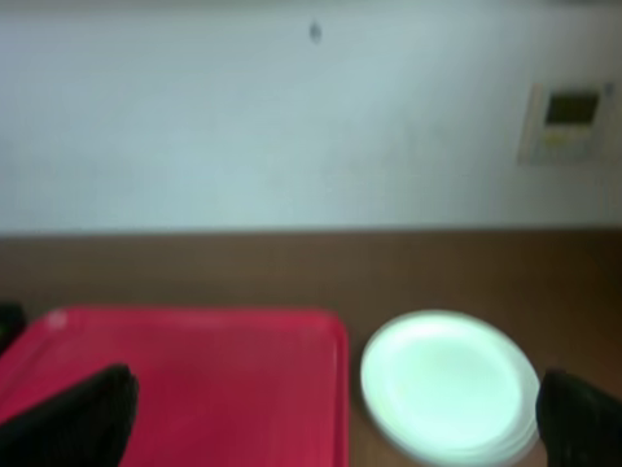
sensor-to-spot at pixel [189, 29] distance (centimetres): 62.1
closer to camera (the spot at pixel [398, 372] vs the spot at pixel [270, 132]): spot at pixel [398, 372]
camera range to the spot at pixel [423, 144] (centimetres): 69.6
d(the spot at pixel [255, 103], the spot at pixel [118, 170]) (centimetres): 27.3
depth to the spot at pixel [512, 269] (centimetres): 65.7
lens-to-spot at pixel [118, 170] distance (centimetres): 74.2
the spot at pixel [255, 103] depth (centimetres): 67.1
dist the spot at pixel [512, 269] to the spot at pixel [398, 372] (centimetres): 30.6
